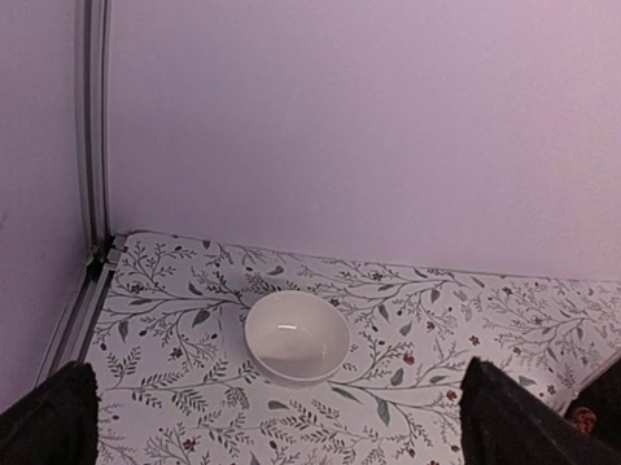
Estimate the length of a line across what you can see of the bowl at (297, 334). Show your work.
Actual size ≈ 11.3 cm
Edge pixels: (246, 338), (349, 338)
Apparent size = 349 − 246 = 103 px
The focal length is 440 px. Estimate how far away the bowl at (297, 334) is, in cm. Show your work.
Depth = focal length × actual size / apparent size = 440 × 11.3 / 103 = 48.3 cm
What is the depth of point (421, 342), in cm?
53.9
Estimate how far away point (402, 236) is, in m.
0.627
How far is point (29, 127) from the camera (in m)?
0.378
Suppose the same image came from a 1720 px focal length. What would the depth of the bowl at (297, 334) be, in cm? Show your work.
Depth = focal length × actual size / apparent size = 1720 × 11.3 / 103 = 188.7 cm
